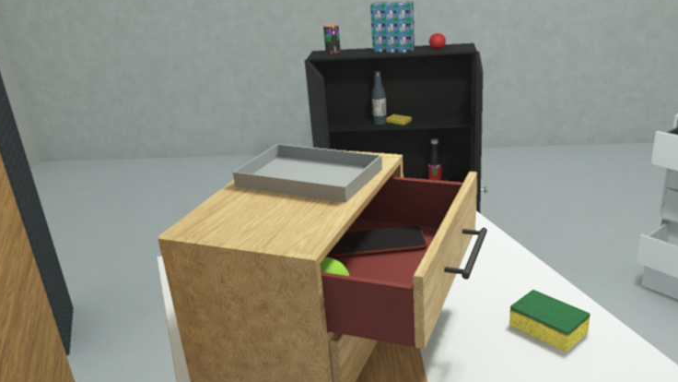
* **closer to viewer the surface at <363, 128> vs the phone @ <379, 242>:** The phone @ <379, 242>.
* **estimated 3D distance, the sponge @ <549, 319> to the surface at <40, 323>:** 90.4 centimeters.
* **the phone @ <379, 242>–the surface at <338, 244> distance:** 6.7 centimeters.
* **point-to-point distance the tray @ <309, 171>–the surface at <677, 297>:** 209.6 centimeters.
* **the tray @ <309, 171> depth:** 100.9 centimeters.
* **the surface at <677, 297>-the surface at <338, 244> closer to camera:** The surface at <338, 244>.
